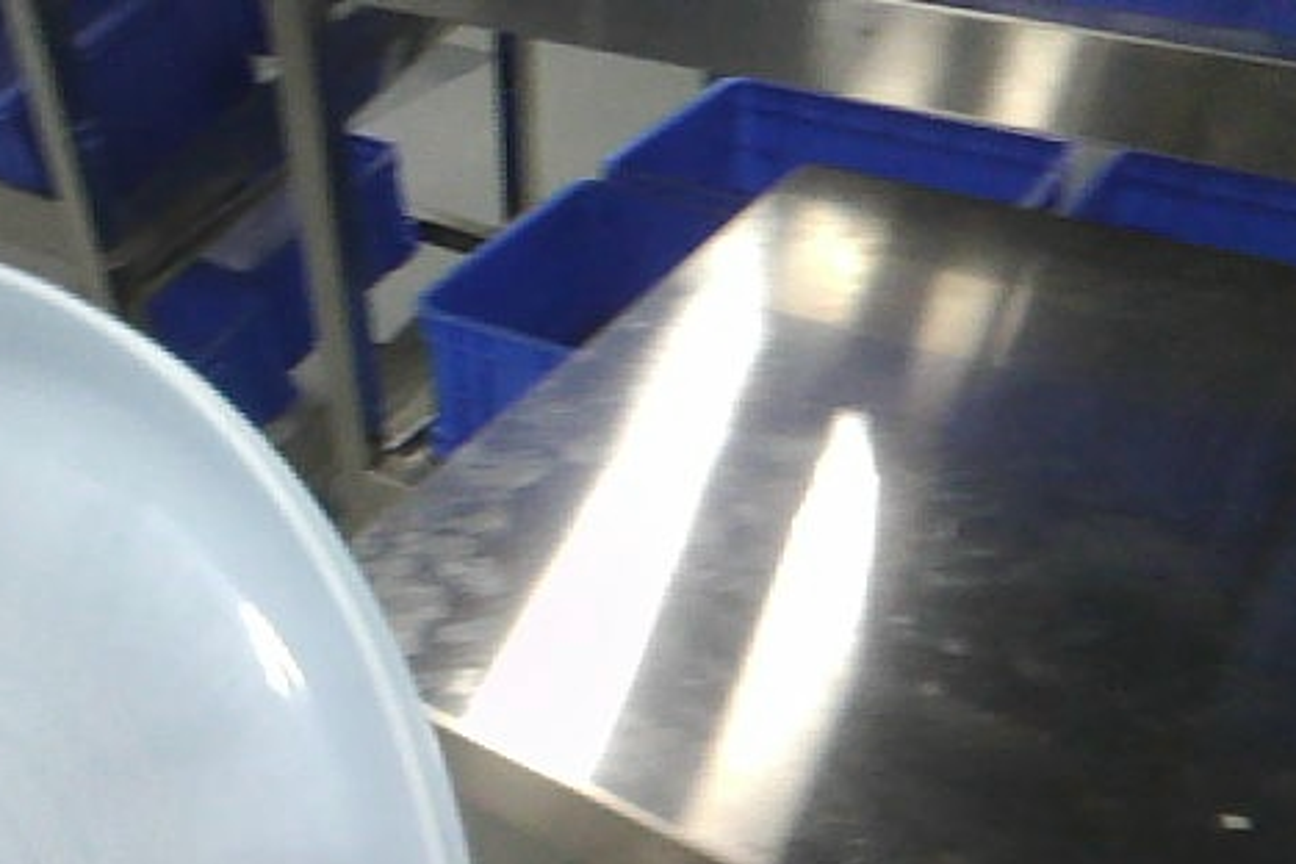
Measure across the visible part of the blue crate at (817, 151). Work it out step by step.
Physical size: about 49.1 cm
Edges: (657, 127), (1054, 187)
Size in the image = sqrt((1054 - 657)^2 + (187 - 127)^2) = 402 px
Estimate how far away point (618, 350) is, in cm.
69.4
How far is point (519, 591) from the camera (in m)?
0.537
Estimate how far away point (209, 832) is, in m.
0.173
